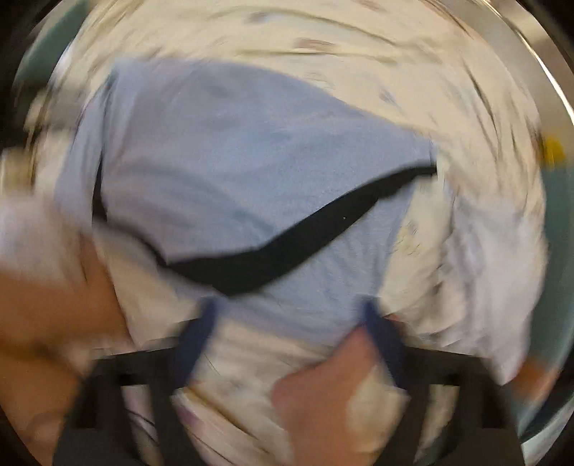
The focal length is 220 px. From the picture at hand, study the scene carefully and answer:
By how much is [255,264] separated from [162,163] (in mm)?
198

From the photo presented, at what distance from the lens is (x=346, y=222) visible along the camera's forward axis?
270mm

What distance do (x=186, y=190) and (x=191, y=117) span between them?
119 millimetres

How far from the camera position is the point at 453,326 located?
0.794ft

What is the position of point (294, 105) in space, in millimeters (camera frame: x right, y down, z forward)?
(11, -190, 273)

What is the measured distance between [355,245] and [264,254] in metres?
0.118

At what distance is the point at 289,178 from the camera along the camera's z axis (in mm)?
268

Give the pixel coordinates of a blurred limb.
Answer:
[53, 297]

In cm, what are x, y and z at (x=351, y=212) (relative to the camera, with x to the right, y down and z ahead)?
(8.2, -3.2, 27.1)

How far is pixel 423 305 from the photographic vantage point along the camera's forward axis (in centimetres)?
27.7

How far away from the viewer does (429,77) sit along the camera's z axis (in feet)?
0.903

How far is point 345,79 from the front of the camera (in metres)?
0.277

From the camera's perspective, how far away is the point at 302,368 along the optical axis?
280 millimetres

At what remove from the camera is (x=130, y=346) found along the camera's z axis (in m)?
0.279

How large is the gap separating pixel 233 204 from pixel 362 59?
34.2 centimetres
